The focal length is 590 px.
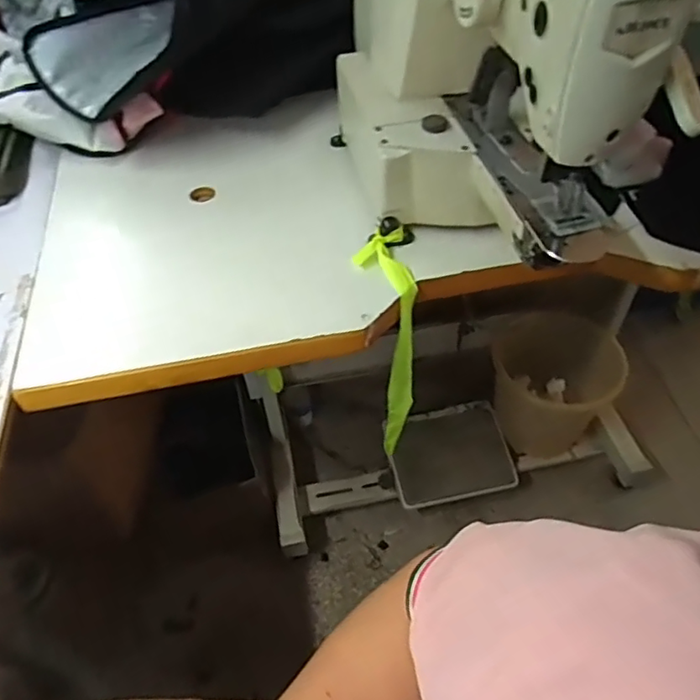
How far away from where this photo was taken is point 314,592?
4.112 feet

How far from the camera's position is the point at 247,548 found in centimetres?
120.0

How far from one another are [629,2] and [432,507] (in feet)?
3.659

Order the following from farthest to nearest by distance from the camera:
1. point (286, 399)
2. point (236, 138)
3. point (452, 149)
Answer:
1. point (286, 399)
2. point (236, 138)
3. point (452, 149)

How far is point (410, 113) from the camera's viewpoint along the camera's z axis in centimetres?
71.8

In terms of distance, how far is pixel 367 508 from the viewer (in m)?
1.331

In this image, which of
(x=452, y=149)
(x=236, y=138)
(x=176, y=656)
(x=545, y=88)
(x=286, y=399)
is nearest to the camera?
(x=545, y=88)

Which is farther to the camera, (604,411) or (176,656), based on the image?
(604,411)

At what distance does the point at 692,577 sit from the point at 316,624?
112.8 centimetres

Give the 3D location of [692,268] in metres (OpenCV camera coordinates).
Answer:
(0.413, -0.098, 0.717)

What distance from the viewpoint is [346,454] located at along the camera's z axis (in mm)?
1499

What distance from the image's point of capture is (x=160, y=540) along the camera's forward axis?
1.132 meters

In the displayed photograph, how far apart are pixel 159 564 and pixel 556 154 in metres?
1.006

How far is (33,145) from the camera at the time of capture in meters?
0.983

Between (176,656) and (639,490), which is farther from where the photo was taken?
(639,490)

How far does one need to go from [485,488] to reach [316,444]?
17.29 inches

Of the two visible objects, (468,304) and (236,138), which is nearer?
(236,138)

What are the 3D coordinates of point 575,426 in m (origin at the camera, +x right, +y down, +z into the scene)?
(0.535, 0.183, 1.403)

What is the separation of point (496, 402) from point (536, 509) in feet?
0.833

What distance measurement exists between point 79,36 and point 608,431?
1283 millimetres

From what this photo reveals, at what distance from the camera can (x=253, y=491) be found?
47.59 inches

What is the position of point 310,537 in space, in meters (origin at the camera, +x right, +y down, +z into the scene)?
(-0.088, 0.425, 1.327)

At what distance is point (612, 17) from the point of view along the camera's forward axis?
1.384 ft
